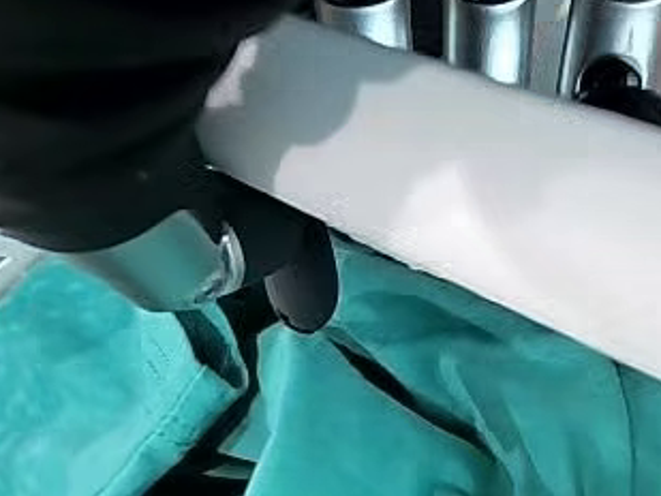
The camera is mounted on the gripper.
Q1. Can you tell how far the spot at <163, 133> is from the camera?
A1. About 7.5 cm.

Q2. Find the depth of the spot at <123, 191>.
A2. About 7.7 cm.

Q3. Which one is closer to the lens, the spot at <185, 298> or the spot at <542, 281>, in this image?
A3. The spot at <542, 281>.

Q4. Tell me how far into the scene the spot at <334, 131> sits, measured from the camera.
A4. About 8.7 cm.

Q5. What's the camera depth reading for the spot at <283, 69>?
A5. About 9.1 cm.

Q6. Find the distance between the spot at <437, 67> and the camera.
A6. About 8.8 cm.

